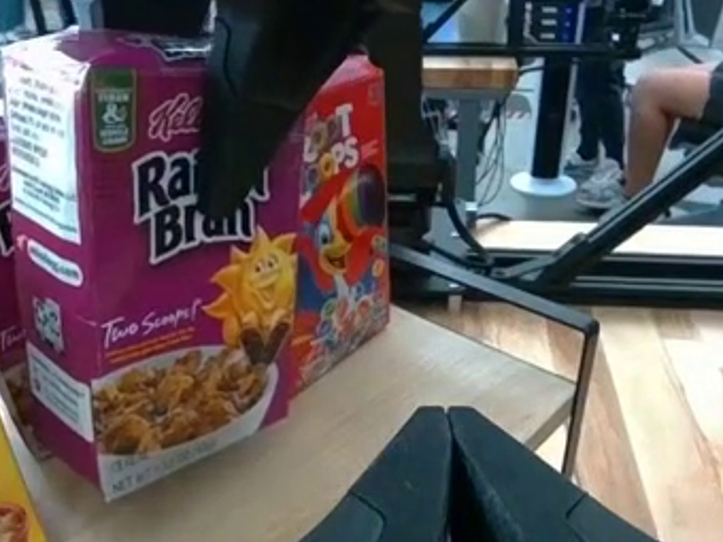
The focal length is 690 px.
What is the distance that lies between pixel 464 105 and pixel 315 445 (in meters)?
1.619

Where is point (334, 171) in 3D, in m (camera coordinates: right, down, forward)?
(-0.010, -0.039, 0.275)

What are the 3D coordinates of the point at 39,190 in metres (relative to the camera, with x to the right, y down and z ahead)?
(-0.083, -0.021, 0.184)

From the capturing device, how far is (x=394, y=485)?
7.4 centimetres

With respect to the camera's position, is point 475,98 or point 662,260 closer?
point 662,260

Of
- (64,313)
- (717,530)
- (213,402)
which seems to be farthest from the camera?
(717,530)

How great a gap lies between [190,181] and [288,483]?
117 millimetres

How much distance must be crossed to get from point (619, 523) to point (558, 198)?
2.975 meters

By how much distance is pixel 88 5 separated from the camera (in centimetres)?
20.2

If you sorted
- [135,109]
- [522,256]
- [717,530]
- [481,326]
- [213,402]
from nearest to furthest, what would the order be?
1. [135,109]
2. [213,402]
3. [717,530]
4. [481,326]
5. [522,256]

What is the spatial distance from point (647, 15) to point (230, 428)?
1628 millimetres

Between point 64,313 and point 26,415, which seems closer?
point 64,313

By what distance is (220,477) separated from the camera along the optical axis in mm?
252

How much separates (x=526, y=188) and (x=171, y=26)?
2.902 metres

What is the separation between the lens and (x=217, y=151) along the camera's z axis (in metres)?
0.192

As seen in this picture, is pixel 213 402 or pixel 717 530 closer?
pixel 213 402

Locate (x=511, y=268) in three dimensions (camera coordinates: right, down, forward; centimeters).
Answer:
(14.3, -0.2, 65.4)

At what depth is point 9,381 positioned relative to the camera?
241 millimetres

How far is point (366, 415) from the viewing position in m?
0.280

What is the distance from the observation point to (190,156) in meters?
0.194

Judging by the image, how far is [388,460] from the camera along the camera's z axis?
0.268ft

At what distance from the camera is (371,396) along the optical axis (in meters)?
0.291

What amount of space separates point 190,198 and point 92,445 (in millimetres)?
86
